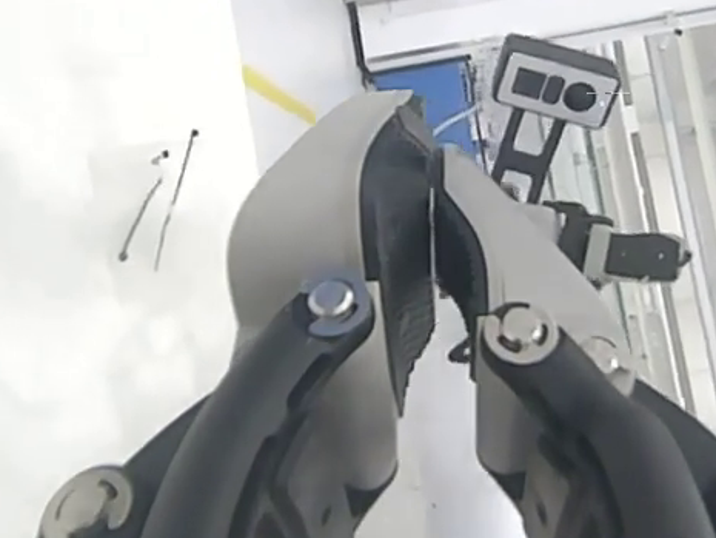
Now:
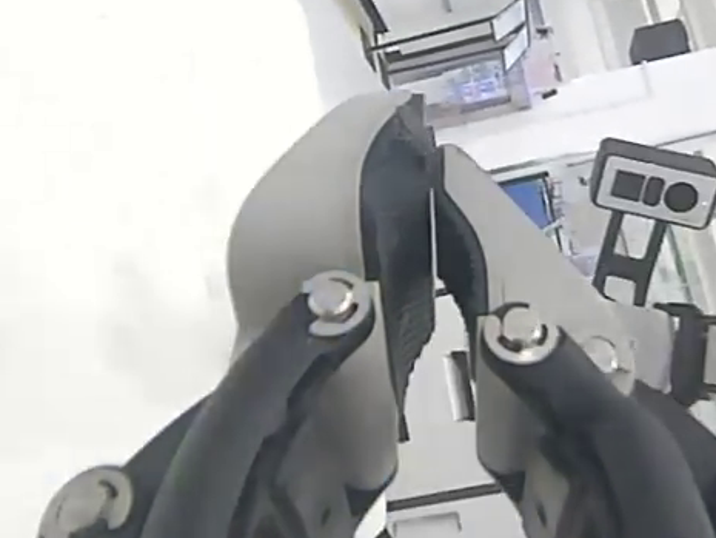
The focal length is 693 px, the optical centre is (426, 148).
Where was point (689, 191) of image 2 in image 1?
[587, 91]
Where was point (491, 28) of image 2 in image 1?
out of view
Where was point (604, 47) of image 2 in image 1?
out of view
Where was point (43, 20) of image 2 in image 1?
out of view
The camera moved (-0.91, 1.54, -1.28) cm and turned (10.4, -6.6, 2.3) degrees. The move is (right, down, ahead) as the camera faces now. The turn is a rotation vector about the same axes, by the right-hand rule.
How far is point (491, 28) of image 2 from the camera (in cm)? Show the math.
In image 1: out of view, so can't triangulate
Depth by eye ≈ 381.2 cm
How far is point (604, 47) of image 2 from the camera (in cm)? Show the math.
In image 1: out of view, so can't triangulate
Depth by eye ≈ 516.9 cm
